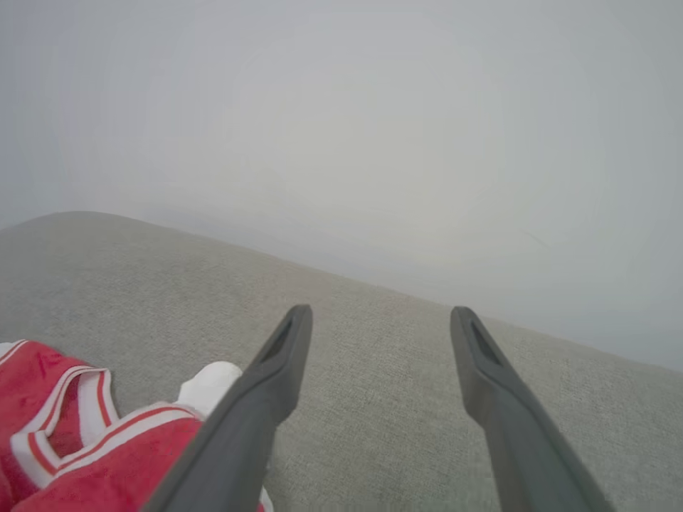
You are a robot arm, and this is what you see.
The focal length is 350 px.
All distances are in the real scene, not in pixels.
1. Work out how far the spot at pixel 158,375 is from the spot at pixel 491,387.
approx. 10.1 inches
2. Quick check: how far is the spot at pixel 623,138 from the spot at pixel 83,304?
approx. 20.8 inches
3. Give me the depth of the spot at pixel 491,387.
approx. 3.0 inches
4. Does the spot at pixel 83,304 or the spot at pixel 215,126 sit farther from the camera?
the spot at pixel 215,126
